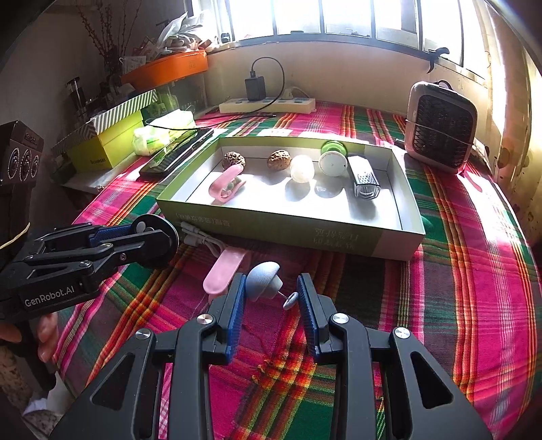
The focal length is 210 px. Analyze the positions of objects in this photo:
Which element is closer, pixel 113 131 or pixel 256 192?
pixel 256 192

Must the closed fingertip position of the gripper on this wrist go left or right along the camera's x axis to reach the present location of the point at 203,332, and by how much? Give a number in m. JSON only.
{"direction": "left", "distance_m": 0.027}

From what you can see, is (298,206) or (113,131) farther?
(113,131)

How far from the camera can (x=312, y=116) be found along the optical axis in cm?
41.6

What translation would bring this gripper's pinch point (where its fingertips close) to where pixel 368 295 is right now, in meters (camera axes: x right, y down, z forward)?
(0.073, 0.015, 0.009)

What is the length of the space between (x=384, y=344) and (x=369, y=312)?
73 millimetres

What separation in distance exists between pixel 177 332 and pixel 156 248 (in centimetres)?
7.9

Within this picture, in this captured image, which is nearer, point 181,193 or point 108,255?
point 108,255

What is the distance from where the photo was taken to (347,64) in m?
0.41

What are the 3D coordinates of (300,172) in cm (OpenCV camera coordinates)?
(3.5, -6.1, 22.5)

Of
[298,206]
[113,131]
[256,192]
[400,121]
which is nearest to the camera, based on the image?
[298,206]

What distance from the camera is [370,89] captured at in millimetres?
433

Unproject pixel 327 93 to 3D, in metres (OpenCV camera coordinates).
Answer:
(0.165, -0.384, 0.492)

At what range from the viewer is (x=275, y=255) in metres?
0.17

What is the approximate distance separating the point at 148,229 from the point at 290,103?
1.433 ft

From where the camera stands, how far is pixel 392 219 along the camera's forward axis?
0.18 meters

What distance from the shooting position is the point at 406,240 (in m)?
0.13

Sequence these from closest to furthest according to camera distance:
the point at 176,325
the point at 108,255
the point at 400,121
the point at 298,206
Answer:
the point at 108,255 < the point at 176,325 < the point at 298,206 < the point at 400,121

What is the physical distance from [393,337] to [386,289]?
89 mm

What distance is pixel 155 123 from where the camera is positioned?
0.36 meters

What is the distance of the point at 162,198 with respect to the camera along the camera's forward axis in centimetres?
18.9

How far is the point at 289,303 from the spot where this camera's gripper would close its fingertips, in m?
0.02

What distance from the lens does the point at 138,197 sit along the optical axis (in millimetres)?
265

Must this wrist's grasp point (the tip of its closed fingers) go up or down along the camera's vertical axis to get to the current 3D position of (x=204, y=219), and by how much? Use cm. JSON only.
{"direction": "up", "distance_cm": 4.3}

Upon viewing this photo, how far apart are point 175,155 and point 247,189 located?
0.573 feet

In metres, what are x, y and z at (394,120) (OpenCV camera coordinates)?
(0.318, -0.270, 0.409)

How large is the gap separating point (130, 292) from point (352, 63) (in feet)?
2.17
